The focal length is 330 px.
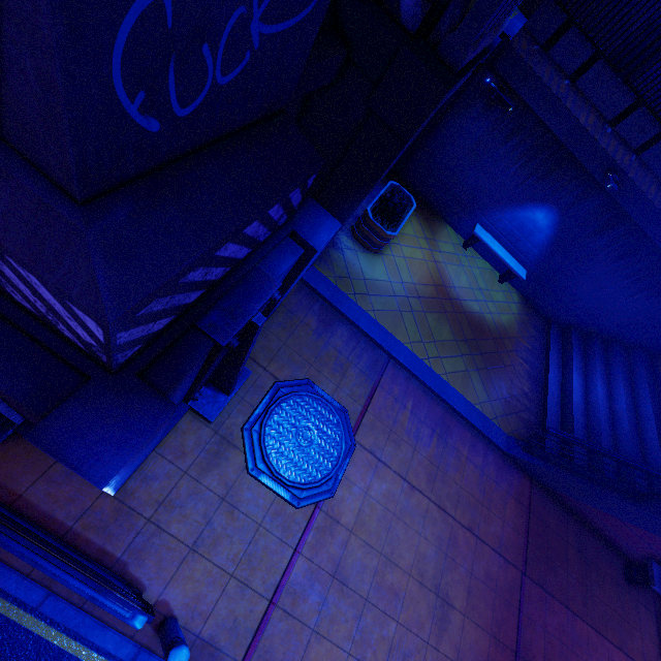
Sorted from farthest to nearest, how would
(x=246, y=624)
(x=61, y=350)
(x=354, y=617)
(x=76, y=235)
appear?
(x=354, y=617) → (x=246, y=624) → (x=61, y=350) → (x=76, y=235)

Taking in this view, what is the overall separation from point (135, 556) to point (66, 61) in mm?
5198

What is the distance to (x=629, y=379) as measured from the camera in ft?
35.5

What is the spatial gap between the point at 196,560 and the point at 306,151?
5.32 m

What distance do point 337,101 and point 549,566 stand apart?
10.5 m

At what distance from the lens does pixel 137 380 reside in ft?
8.77

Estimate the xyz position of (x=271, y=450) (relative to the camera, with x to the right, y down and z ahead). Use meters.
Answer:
(-0.99, 2.01, 5.52)

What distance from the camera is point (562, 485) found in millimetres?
8227

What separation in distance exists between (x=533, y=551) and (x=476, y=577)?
79.8 inches

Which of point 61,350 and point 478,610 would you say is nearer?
point 61,350

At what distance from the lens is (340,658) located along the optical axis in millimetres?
4895

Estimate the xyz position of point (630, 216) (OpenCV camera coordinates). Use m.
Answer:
(8.43, -3.21, 9.29)

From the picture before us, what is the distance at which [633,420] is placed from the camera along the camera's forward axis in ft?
31.9

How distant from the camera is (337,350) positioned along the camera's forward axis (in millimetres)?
7184

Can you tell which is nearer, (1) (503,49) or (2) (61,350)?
(2) (61,350)

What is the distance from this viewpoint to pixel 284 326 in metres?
6.78

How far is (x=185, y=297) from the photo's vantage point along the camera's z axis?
2748mm

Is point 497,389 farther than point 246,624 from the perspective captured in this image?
Yes

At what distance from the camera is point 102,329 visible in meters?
1.98

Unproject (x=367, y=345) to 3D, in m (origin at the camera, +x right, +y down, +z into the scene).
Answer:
(0.85, 0.35, 7.67)

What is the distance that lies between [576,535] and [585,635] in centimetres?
203

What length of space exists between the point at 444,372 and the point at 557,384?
4.91 metres

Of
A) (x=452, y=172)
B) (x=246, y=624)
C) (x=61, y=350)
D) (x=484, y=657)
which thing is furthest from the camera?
(x=452, y=172)
